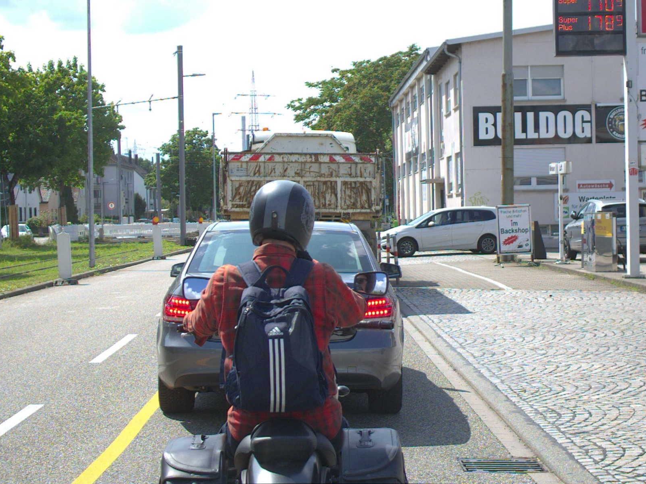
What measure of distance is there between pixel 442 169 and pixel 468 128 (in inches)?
456

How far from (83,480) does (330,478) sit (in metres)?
3.44

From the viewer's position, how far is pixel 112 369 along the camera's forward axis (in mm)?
13475

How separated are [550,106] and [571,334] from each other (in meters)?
34.0

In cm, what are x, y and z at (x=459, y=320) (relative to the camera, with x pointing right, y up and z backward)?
(187, -106, -1897)

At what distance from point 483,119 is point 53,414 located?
4008 cm

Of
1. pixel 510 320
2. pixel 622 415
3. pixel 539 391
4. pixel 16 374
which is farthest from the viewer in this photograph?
pixel 510 320

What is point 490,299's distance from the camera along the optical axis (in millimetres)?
22823

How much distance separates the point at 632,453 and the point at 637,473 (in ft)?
1.98

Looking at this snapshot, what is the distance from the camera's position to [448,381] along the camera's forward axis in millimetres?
12766

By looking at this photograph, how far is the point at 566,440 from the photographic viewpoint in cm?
917

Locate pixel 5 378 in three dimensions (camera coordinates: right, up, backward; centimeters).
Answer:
(-298, -128, -1299)

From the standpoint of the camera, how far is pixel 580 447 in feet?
29.5

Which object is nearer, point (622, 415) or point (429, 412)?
point (622, 415)

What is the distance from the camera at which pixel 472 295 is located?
24040 millimetres

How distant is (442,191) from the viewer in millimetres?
63739

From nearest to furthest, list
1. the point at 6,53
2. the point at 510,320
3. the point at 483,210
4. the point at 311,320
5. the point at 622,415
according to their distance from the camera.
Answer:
the point at 311,320, the point at 622,415, the point at 510,320, the point at 483,210, the point at 6,53

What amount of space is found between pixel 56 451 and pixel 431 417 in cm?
301

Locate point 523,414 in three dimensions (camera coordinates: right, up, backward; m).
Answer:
(1.52, -1.30, -10.49)

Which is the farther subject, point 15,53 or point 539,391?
point 15,53

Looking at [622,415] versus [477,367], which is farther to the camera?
[477,367]

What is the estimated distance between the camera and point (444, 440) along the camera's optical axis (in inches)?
373

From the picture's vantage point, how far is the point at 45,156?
73898 mm
